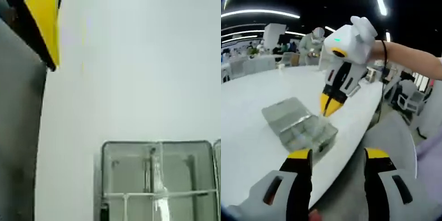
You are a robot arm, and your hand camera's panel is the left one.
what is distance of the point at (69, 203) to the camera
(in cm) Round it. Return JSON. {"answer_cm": 25}
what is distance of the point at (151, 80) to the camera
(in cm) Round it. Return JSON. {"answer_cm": 32}
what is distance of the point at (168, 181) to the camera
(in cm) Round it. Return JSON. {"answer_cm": 26}
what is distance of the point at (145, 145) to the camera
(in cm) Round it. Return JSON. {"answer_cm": 24}
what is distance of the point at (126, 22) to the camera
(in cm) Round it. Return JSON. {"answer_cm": 37}
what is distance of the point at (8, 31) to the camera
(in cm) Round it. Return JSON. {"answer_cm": 28}
